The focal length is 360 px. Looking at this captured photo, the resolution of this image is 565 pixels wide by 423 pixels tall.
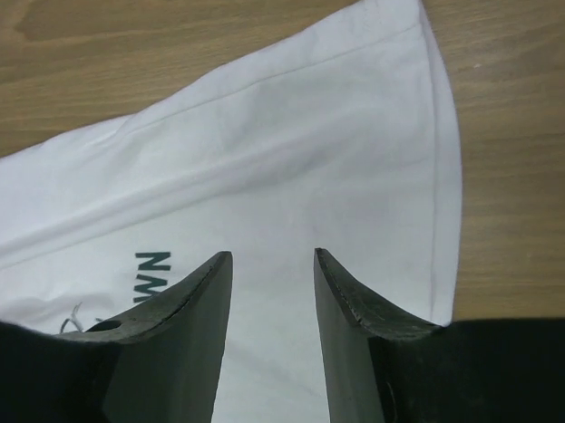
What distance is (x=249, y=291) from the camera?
0.250 metres

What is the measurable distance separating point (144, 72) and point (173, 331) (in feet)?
0.658

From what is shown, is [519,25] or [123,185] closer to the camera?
[519,25]

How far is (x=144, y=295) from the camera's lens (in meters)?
0.274

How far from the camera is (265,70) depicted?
20.3 centimetres

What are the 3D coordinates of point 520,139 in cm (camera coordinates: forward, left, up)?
(18.3, -12.3, 3.8)

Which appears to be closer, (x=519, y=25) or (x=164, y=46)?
(x=519, y=25)

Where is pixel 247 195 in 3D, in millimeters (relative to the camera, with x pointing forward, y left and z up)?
(230, 22, 10)

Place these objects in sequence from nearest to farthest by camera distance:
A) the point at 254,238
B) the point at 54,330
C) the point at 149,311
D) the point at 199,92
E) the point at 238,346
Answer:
the point at 149,311 < the point at 199,92 < the point at 254,238 < the point at 238,346 < the point at 54,330

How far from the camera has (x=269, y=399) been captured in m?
0.278

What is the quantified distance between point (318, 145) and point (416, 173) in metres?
0.058

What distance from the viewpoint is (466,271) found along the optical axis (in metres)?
0.210

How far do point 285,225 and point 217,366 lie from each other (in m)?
0.126

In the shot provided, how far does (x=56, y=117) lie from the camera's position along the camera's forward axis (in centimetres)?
25.2

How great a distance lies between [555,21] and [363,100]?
3.68 inches

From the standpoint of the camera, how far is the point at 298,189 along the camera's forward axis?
8.68 inches

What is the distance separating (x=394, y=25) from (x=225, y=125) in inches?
4.25

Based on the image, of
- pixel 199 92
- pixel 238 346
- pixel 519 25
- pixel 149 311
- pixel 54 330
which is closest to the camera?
pixel 149 311

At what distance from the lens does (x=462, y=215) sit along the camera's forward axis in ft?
0.661

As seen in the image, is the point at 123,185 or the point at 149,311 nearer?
the point at 149,311

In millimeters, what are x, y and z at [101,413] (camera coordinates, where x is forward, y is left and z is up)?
(50, 26, -29)

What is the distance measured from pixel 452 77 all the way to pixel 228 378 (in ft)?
0.851

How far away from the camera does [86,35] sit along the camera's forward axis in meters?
0.228
